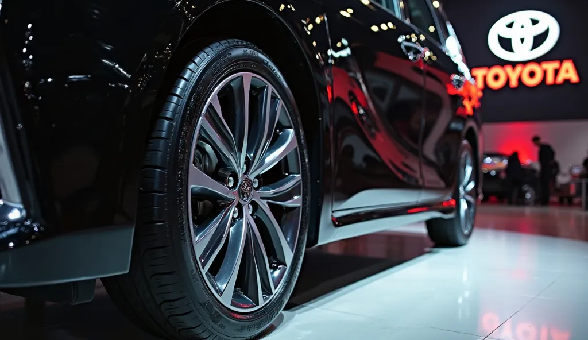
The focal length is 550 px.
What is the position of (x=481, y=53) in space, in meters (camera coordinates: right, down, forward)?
(4.19, -2.61, 12.27)

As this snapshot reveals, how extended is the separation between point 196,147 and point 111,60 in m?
0.41

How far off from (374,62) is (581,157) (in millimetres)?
14050

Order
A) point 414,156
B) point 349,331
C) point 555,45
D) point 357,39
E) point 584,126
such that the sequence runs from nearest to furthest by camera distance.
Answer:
point 349,331 → point 357,39 → point 414,156 → point 555,45 → point 584,126

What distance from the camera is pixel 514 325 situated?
1742 mm

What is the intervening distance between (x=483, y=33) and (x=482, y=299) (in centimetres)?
1127

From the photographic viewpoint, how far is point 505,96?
39.8ft

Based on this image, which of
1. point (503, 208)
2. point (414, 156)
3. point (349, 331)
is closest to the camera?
point (349, 331)

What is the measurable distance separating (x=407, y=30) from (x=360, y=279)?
3.83 ft

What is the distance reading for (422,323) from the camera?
5.71 feet

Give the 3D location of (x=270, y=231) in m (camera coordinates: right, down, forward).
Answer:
(-0.07, 0.18, 1.57)

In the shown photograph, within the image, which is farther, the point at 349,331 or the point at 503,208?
the point at 503,208

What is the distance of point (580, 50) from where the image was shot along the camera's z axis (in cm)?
1126

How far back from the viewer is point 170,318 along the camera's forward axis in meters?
1.26

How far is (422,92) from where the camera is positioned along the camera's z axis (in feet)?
8.41

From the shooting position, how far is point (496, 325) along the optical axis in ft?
5.68

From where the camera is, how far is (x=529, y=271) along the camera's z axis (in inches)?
107

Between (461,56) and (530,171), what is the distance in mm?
8769

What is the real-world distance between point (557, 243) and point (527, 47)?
8880 millimetres

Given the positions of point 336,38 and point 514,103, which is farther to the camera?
point 514,103

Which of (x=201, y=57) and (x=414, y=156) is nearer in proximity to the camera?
(x=201, y=57)

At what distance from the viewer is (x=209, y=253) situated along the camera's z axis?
134cm

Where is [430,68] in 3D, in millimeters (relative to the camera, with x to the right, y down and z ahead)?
(674, -501, 2715)
